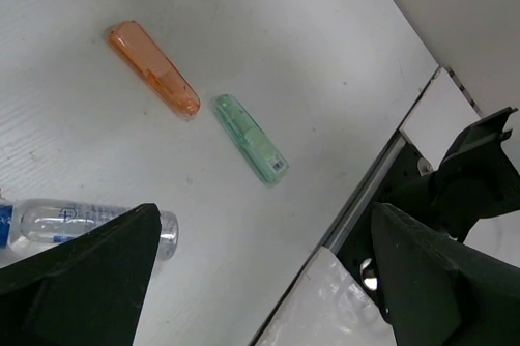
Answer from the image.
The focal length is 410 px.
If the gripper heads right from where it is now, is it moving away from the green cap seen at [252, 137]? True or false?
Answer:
true
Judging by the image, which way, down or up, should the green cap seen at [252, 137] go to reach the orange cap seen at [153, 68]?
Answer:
up
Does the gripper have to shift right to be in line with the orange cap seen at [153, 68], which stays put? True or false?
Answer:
false
